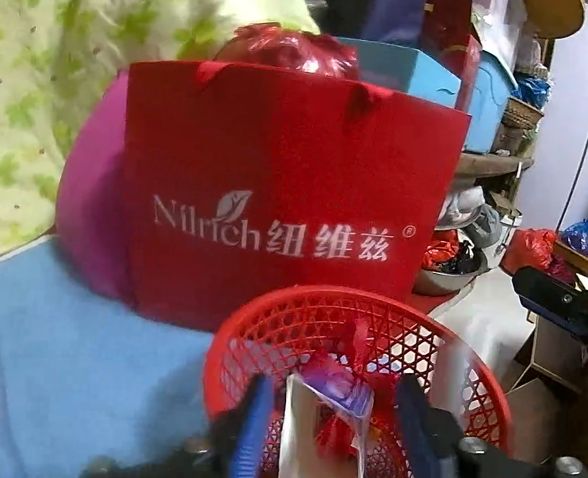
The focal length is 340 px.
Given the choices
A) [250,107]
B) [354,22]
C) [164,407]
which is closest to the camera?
[250,107]

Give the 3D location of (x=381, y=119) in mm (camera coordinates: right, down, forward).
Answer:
(69, -100, 258)

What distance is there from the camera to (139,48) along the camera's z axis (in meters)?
0.58

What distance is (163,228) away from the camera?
341 mm

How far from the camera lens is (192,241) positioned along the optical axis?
33.5 cm

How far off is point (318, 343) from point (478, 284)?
5.189 feet

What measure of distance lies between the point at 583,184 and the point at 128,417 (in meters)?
2.66

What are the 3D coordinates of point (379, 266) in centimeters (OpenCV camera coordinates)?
(8.9, 2.8, 33.9)

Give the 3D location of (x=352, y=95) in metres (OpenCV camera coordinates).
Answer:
(0.042, -0.114, 0.244)

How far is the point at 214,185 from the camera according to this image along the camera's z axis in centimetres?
29.5

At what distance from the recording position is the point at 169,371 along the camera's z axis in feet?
1.17

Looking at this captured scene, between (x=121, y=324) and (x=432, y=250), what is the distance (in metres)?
1.11

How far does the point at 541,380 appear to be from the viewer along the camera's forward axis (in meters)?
0.68

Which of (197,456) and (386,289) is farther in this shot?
(386,289)

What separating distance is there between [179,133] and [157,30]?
1.531ft

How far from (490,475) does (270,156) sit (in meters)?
0.26

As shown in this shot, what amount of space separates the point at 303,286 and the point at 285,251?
3.8cm

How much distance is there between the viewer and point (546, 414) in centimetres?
55.5

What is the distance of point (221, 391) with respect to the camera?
18.7 centimetres

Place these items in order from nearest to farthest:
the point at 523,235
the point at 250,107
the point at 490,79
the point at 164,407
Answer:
1. the point at 250,107
2. the point at 164,407
3. the point at 490,79
4. the point at 523,235

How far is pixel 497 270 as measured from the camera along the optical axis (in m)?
1.75

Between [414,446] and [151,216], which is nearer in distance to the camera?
[414,446]

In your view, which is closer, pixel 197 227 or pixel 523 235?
pixel 197 227
